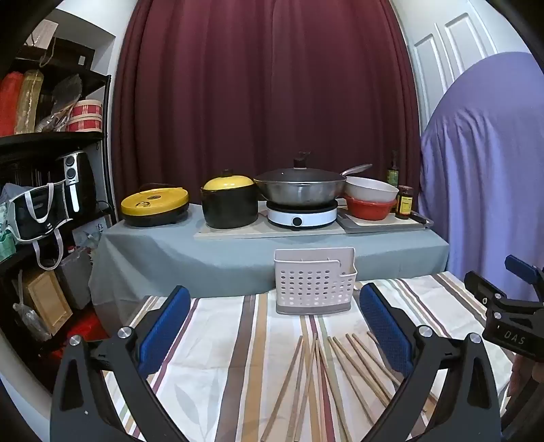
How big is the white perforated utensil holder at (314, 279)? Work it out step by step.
Physical size: about 18.0 cm
Opposite edges: (275, 282), (355, 280)
Size in the image = sqrt((355 - 275)^2 + (282 - 280)^2) = 80 px
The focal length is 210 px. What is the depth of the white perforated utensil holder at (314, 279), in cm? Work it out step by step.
Depth = focal length * physical size / size in the image = 210 * 18.0 / 80 = 47.2 cm
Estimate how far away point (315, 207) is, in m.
0.652
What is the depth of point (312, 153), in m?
1.011
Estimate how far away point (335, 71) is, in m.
0.837
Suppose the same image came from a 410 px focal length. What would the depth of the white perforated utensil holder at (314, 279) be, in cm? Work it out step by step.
Depth = focal length * physical size / size in the image = 410 * 18.0 / 80 = 92.2 cm
